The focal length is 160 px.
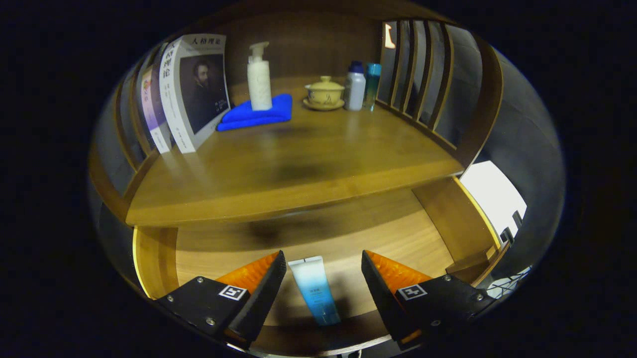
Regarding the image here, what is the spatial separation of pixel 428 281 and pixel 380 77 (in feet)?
1.608

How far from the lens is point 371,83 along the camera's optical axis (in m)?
0.283

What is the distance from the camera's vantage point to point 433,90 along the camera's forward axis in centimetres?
19.9

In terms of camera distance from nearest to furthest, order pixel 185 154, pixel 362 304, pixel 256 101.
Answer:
pixel 362 304 → pixel 185 154 → pixel 256 101

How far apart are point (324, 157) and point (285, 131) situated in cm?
9.5

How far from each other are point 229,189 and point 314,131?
15.6cm

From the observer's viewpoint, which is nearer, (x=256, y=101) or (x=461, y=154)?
(x=461, y=154)

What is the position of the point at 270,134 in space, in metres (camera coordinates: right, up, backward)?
(-0.079, 0.087, -0.223)

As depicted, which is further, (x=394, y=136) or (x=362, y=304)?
(x=394, y=136)

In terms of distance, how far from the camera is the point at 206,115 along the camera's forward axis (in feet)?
0.660

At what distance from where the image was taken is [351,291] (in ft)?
0.565

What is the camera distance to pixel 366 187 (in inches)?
6.00

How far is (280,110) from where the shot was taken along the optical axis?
259 mm

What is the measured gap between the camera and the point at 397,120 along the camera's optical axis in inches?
11.87

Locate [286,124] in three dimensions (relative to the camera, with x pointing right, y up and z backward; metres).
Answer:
(-0.063, 0.120, -0.254)

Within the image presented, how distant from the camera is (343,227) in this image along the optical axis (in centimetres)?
24.2

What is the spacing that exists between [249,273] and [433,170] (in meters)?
0.238
